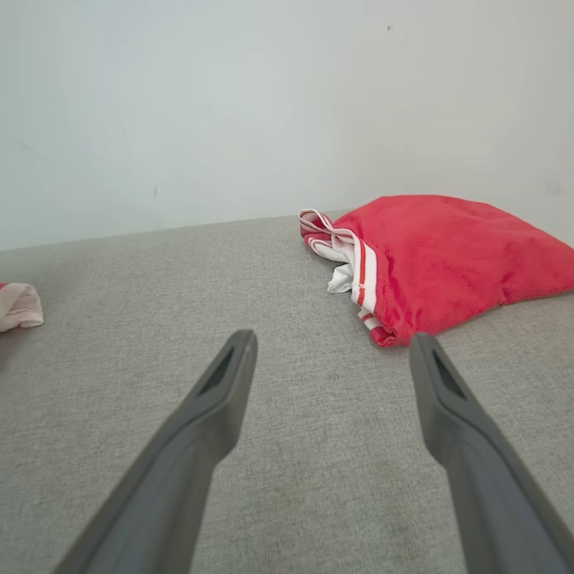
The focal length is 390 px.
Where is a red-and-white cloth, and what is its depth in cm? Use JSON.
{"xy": [443, 260], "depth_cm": 27.8}
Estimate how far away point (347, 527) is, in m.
0.168
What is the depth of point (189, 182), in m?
0.614
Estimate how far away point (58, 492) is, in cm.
17.3
